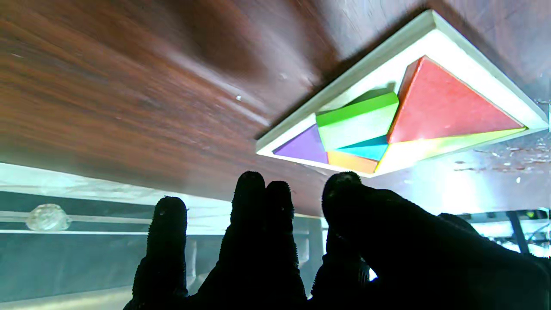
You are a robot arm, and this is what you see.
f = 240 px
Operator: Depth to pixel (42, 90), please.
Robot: About 15.2cm
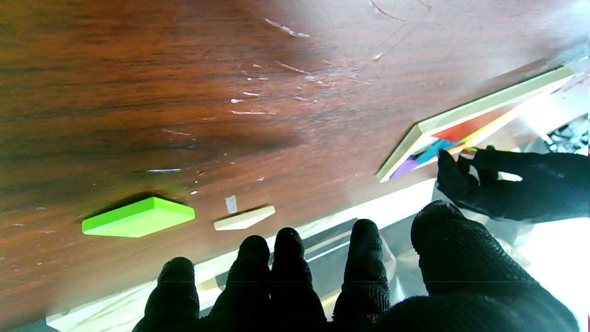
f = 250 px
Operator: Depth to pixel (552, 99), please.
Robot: About 34.6cm
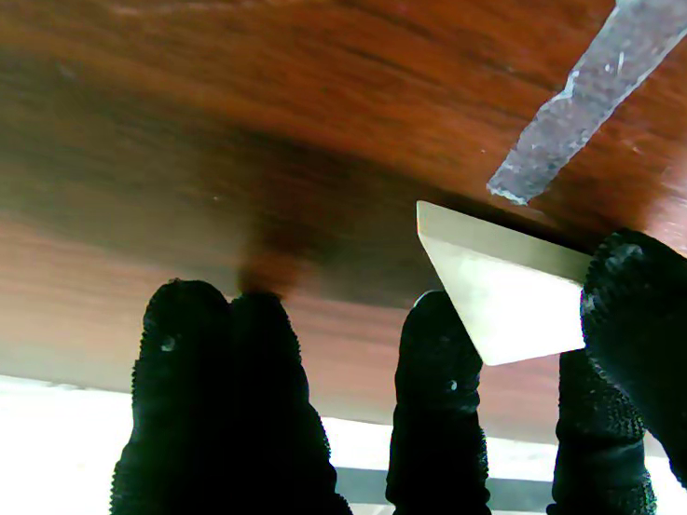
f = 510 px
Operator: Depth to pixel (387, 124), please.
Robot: About 7.2cm
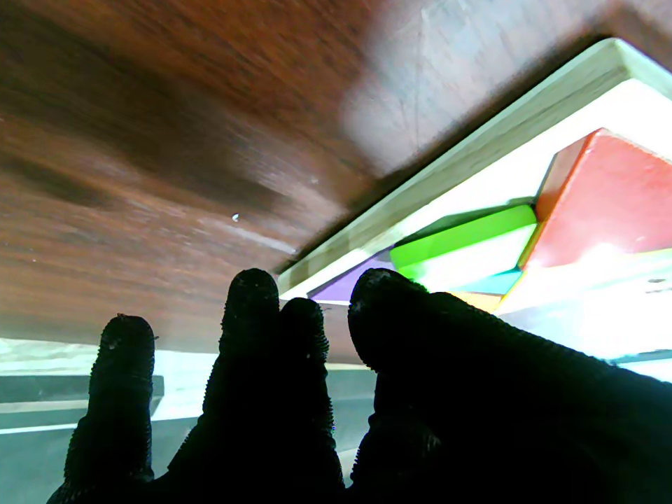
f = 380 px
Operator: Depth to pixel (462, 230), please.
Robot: About 13.9cm
